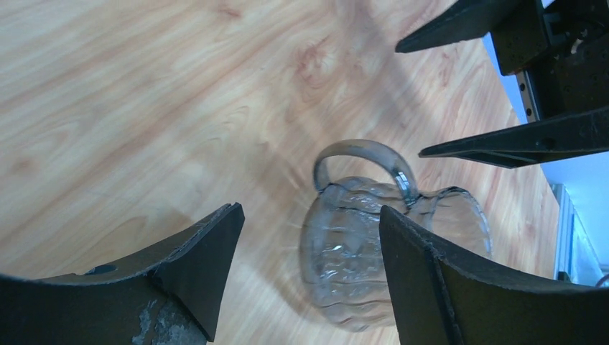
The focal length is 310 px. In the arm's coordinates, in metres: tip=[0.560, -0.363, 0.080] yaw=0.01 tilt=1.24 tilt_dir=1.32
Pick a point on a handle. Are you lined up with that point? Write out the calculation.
Handle: at (396, 168)
Where the gripper would land if lowered vertically: (250, 222)
Gap right in the picture ~ 0.050 m
Gap up in the picture ~ 0.026 m
Picture right, in the arm's axes = (cos(yaw), sin(yaw)) = (cos(0.01), sin(0.01)) = (1.000, 0.010)
Picture up, in the arm's axes = (-sin(yaw), cos(yaw)) = (-0.010, 1.000)
Move = gap right * picture right + gap up * picture up = 0.050 * (1.000, 0.010) + 0.026 * (-0.010, 1.000) = (0.050, 0.026) m
Goal = tip + move = (0.560, -0.363) + (0.050, 0.026) = (0.610, -0.337) m
Length of the move = sqrt(0.050**2 + 0.026**2) = 0.056 m
Lined up (within 0.02 m)? 0.056 >= 0.02, so no
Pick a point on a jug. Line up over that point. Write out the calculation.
Jug: at (341, 258)
Where the gripper would land if lowered vertically: (250, 222)
Gap right in the picture ~ 0.031 m
Gap up in the picture ~ -0.022 m
Picture right, in the arm's axes = (cos(yaw), sin(yaw)) = (cos(0.01), sin(0.01)) = (1.000, 0.010)
Picture up, in the arm's axes = (-sin(yaw), cos(yaw)) = (-0.010, 1.000)
Move = gap right * picture right + gap up * picture up = 0.031 * (1.000, 0.010) + (-0.022) * (-0.010, 1.000) = (0.031, -0.022) m
Goal = tip + move = (0.560, -0.363) + (0.031, -0.022) = (0.591, -0.385) m
Length of the move = sqrt(0.031**2 + (-0.022)**2) = 0.038 m
Lined up before the move (within 0.02 m)? 0.038 >= 0.02, so no
